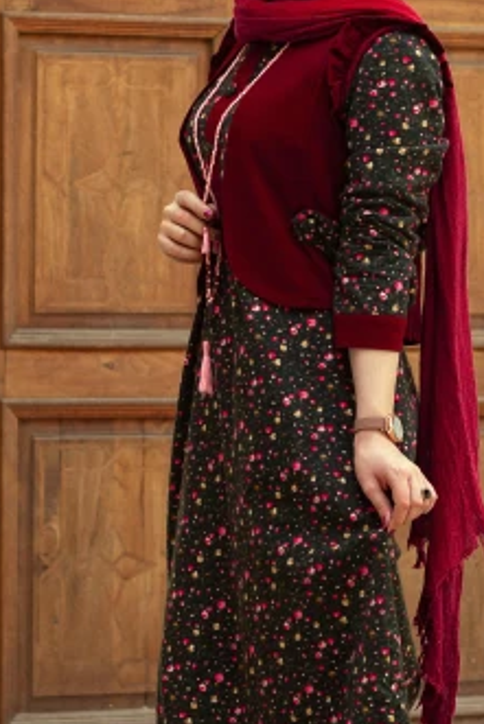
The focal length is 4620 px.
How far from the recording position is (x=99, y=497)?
10.4 m

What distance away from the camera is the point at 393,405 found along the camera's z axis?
7.02m

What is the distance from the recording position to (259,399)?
700cm

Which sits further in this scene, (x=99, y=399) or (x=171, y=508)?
(x=99, y=399)

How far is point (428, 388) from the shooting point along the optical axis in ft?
23.6

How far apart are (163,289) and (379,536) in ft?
11.8

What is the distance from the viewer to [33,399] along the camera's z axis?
10.3 meters

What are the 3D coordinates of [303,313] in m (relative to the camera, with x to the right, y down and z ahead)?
(0.09, -0.07, 7.02)

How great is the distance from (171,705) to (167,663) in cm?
7

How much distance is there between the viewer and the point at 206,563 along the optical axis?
23.5ft

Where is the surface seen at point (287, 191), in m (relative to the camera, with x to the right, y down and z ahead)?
(0.07, -0.26, 7.00)

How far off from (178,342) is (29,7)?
837mm

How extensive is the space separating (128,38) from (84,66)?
0.44 ft

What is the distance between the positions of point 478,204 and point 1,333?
130 centimetres

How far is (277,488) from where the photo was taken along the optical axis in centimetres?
695

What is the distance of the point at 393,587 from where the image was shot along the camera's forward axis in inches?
275

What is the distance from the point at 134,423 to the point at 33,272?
0.42m

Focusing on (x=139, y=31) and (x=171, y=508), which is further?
(x=139, y=31)

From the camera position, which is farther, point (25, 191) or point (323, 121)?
point (25, 191)

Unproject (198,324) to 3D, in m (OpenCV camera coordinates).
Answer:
(-0.07, -0.06, 7.31)

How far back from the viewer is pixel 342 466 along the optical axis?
6.93 m
